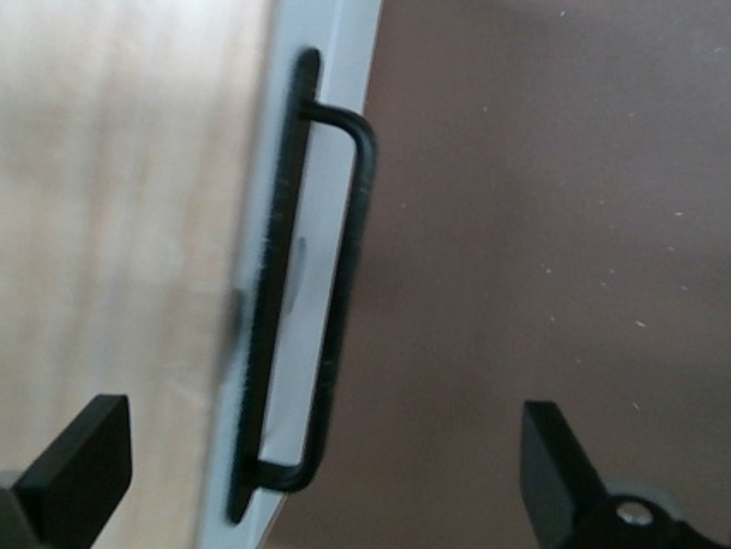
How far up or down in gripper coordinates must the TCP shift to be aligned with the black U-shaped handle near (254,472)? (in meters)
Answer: Down: 0.061 meters.
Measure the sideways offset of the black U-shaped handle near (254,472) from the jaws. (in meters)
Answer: Left: 0.036 meters.
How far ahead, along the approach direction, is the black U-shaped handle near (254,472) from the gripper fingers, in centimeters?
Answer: Approx. 9.6 centimeters.
